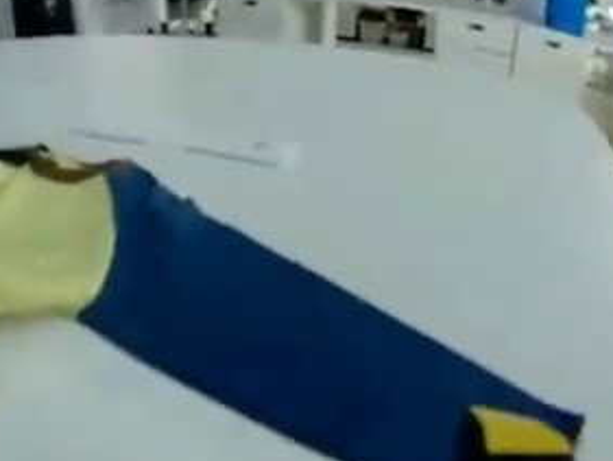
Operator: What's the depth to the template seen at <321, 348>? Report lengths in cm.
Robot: 27.7 cm.
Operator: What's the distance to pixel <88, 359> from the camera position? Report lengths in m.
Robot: 0.250 m.
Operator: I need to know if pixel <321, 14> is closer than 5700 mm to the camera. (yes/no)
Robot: Yes.
